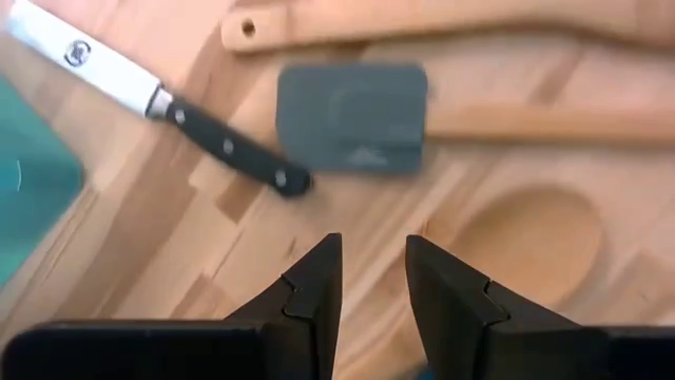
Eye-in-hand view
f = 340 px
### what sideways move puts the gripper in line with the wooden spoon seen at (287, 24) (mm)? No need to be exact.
left by 41

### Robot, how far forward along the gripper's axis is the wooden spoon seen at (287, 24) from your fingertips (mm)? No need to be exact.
121

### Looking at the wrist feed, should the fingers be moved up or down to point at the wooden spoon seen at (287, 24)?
up

